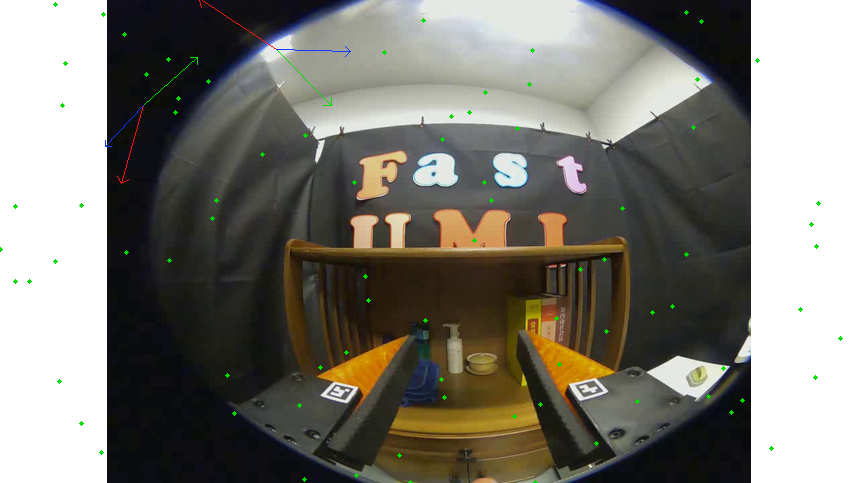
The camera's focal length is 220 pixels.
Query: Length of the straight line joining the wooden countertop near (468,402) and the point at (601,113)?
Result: about 270.2 cm
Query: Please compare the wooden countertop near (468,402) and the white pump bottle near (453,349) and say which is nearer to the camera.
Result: the wooden countertop
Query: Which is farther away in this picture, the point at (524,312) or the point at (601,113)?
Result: the point at (601,113)
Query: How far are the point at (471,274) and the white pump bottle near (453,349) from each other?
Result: about 26.2 cm
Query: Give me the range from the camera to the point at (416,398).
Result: about 37.5 cm
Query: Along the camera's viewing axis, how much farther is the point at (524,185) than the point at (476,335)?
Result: about 43.6 cm
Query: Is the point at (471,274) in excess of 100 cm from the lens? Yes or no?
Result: no
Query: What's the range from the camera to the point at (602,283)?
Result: about 78.7 cm
